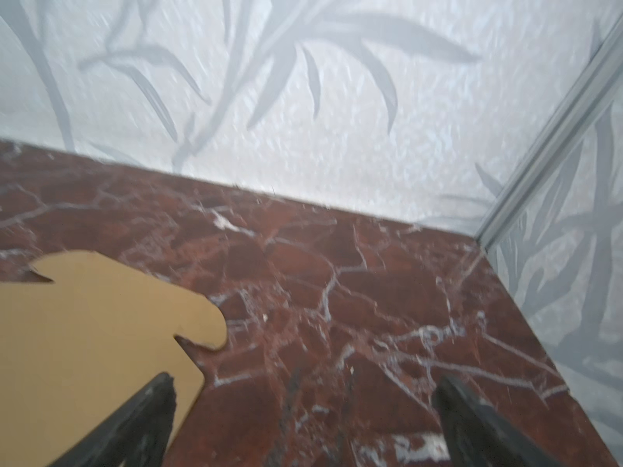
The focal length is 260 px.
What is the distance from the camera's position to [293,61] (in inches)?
15.61

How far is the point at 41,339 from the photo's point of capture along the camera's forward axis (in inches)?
8.82

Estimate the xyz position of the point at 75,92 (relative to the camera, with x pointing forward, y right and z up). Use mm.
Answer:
(431, -400, 223)

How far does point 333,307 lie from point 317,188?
25.0cm

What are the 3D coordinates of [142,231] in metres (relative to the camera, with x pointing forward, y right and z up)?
(0.345, -0.228, 0.003)

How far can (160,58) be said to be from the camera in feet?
1.315

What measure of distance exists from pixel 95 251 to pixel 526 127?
0.638 m

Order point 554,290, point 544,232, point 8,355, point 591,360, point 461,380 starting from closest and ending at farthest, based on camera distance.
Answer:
1. point 8,355
2. point 461,380
3. point 591,360
4. point 554,290
5. point 544,232

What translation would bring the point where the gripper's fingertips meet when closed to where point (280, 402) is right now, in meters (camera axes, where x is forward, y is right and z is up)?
(0.133, -0.025, -0.087)

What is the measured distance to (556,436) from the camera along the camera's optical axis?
25.7cm

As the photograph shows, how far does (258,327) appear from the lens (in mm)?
276

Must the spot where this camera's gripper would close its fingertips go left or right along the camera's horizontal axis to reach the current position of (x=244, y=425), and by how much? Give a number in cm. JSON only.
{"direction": "left", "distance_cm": 5.2}

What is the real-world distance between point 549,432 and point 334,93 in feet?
1.505

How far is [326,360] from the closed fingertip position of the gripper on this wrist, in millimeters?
184

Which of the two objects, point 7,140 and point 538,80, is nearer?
point 538,80

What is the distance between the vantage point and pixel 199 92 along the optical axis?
0.425 metres

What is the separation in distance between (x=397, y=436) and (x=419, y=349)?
9.4cm

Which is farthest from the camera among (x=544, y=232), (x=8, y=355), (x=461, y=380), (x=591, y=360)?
(x=544, y=232)

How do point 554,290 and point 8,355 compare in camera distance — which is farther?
point 554,290

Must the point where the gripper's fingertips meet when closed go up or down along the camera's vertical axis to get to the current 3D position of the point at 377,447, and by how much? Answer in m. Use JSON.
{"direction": "down", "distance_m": 0.114}

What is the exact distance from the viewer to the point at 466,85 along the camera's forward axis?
40.4cm

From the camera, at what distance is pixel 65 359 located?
0.710 ft

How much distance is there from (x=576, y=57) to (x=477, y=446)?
521mm

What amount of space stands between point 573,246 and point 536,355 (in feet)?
0.535

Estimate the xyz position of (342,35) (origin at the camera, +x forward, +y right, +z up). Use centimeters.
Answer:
(37.8, 4.3, 26.2)

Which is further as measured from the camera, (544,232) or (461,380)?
(544,232)

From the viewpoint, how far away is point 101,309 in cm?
25.4
